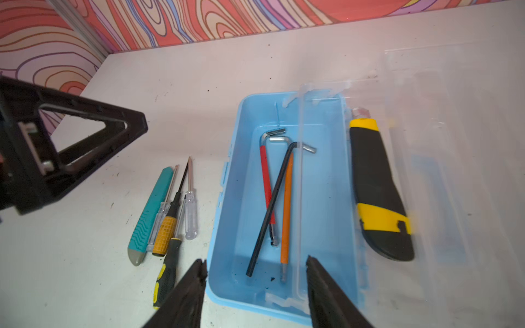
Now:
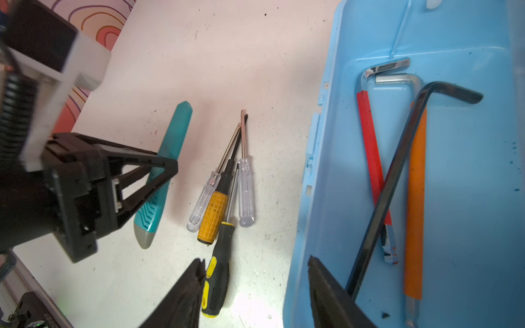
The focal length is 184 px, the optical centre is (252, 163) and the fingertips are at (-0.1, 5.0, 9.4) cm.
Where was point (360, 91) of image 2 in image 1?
[261, 145]
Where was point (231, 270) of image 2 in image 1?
[177, 273]
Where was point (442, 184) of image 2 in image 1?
[302, 198]
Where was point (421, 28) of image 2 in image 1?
[286, 114]
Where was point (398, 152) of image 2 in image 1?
[277, 180]
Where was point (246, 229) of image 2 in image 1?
[190, 241]
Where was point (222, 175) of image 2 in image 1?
[171, 204]
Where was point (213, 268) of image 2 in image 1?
[162, 272]
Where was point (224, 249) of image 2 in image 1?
[172, 257]
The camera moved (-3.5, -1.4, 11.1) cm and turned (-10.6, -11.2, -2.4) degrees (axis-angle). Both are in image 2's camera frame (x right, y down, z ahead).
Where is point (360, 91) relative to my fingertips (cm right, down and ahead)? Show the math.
Match in image 1: (261, 145)
Lens distortion: small
Corrected for the turn = (261, 145) rotated by (10.6, 11.2, 2.4) degrees = (301, 110)
Parallax in x = 301 - 360 = -59 px
Pixels from centre = 301 - 252 = 49 px
Depth = (focal length × move right - pixels from centre × move ahead) / parallax = (184 × (-3.5) - 49 × 11.1) / (-59) = (-644 - 543.9) / (-59) = -1187.9 / (-59) = 20.1 cm
Right of the camera ≈ 11.9 cm
Down from the camera ≈ -7.5 cm
From the fingertips = (right, down, depth) - fingertips = (11.9, -7.5, 20.1) - (-0.1, 5.0, 9.4) = (12.0, -12.5, 10.7) cm
Between the fingers? no
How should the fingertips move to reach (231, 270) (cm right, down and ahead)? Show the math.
Match in image 1: (177, 273)
Lens distortion: small
Corrected for the turn = (177, 273) rotated by (10.6, 11.2, 2.4) degrees = (217, 224)
Parallax in y = 224 - 270 = -46 px
Pixels from centre = 224 - 163 = 61 px
Depth = (focal length × move down - pixels from centre × move ahead) / parallax = (184 × (-1.4) - 61 × 11.1) / (-46) = (-257.6 - 677.1) / (-46) = -934.7 / (-46) = 20.3 cm
Right of the camera ≈ -2.3 cm
Down from the camera ≈ 11.1 cm
From the fingertips = (right, down, depth) - fingertips = (-2.3, 11.1, 20.3) - (-0.1, 5.0, 9.4) = (-2.2, 6.1, 10.9) cm
Between the fingers? no
